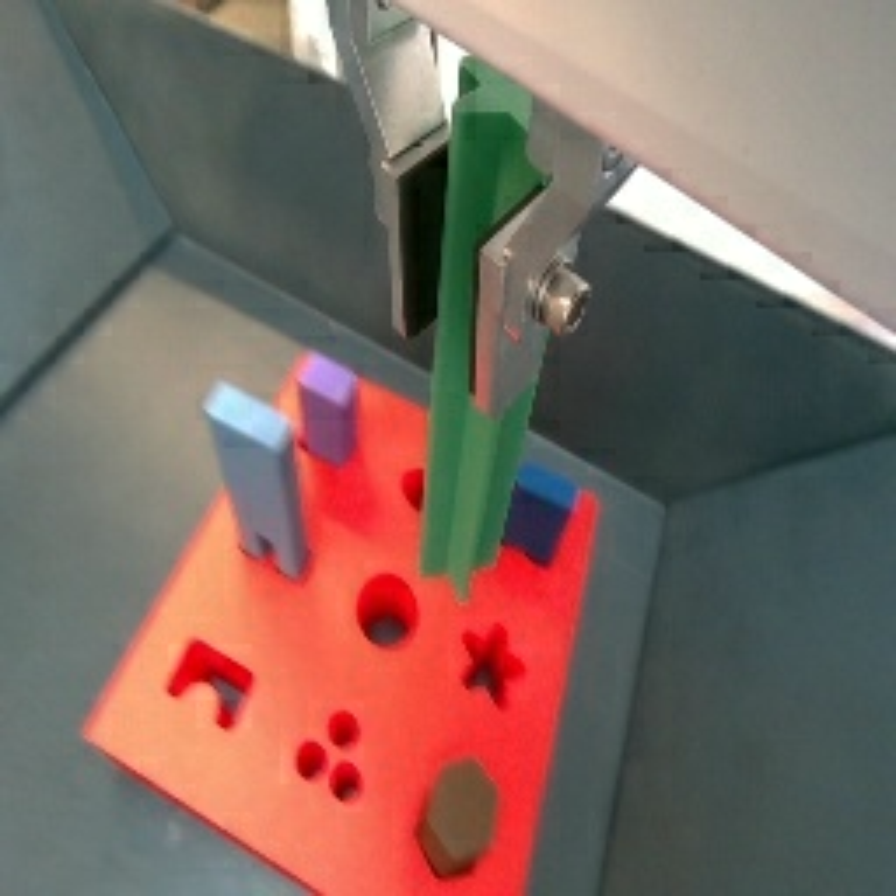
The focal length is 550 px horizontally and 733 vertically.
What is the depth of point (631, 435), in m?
0.430
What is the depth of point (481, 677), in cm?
35.3
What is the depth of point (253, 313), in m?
0.493
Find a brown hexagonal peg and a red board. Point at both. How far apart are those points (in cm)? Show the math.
Brown hexagonal peg: at (456, 827), depth ≈ 23.3 cm
Red board: at (327, 761), depth ≈ 28.7 cm
Offset across the image ≈ 6.7 cm
Depth offset = 28.7 - 23.3 = 5.4 cm
Straight-line distance = √(offset across the image² + depth offset²) = √(6.7² + 5.4²) = 8.6 cm
